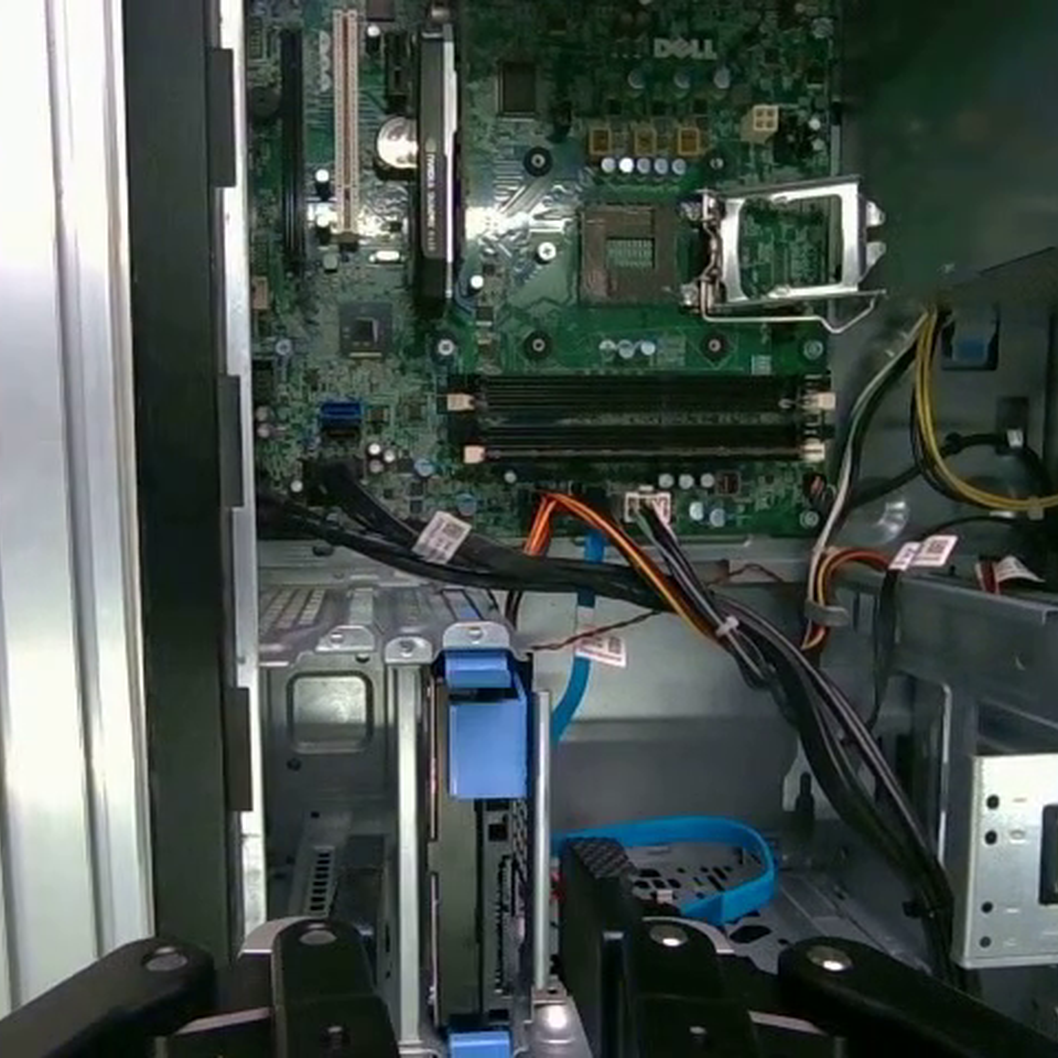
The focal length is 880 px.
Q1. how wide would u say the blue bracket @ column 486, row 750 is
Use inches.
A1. 0.8

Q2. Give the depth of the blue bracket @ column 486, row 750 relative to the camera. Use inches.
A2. 9.2

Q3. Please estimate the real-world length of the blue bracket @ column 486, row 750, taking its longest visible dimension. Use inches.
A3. 1.6

